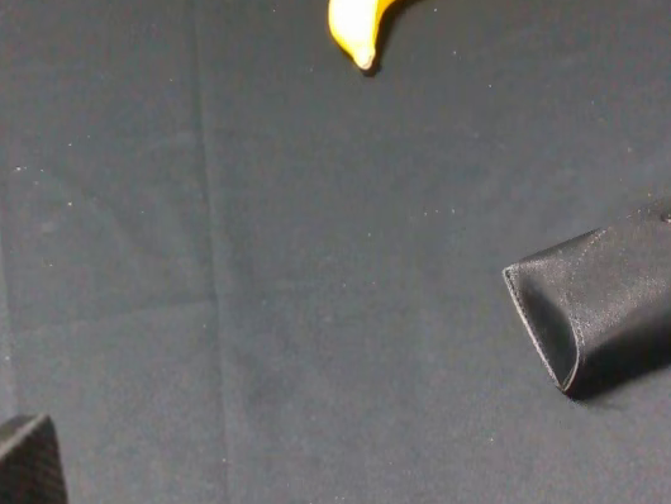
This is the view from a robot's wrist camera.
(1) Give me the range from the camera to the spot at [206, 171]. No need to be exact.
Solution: 17 inches
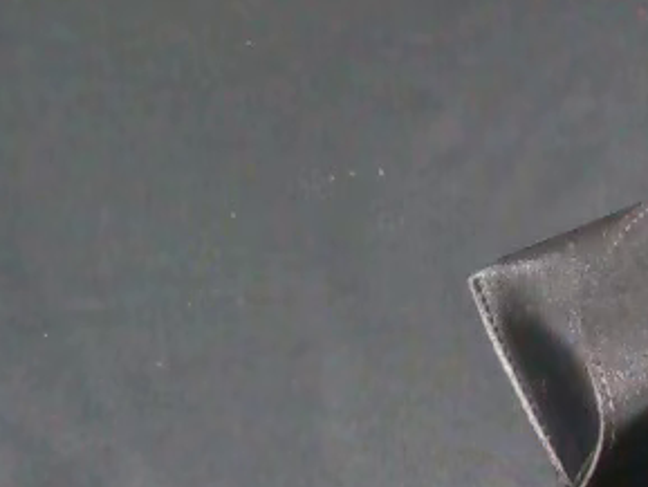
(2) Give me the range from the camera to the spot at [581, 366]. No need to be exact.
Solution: 14 inches
